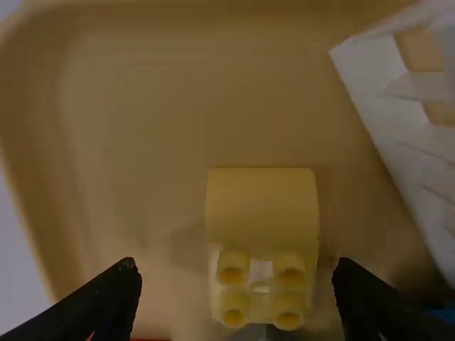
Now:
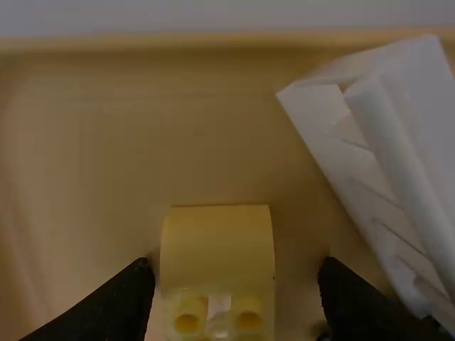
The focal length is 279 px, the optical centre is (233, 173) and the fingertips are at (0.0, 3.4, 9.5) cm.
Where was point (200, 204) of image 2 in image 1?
[240, 165]
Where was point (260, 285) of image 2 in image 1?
[303, 245]
